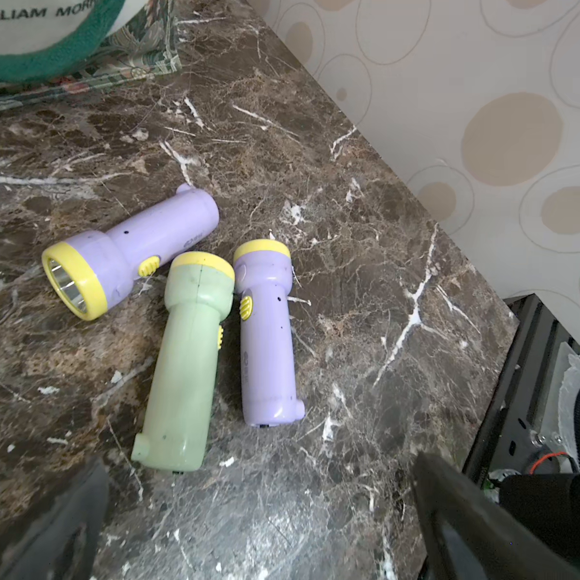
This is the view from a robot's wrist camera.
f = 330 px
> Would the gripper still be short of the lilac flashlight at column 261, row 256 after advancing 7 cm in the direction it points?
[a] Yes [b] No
[a] Yes
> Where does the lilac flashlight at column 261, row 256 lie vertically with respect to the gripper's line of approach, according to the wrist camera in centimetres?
Up 0.2 cm
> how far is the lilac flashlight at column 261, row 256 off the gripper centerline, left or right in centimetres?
Right 0.2 cm
